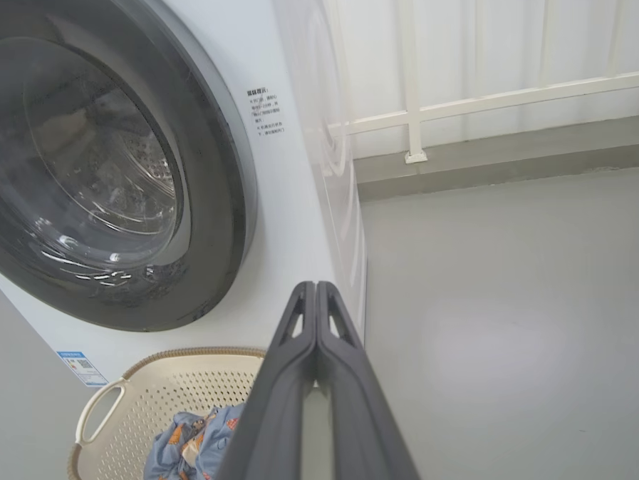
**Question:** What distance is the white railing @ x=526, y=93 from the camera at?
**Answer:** From the lens, the white railing @ x=526, y=93 is about 1176 millimeters away.

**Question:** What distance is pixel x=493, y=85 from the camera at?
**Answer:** From the lens, pixel x=493, y=85 is about 1209 millimeters away.

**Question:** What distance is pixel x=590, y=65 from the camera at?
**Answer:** From the lens, pixel x=590, y=65 is about 1121 millimeters away.

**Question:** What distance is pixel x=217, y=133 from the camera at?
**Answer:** From the lens, pixel x=217, y=133 is about 334 millimeters away.

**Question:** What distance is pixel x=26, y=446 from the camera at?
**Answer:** From the lens, pixel x=26, y=446 is about 635 millimeters away.

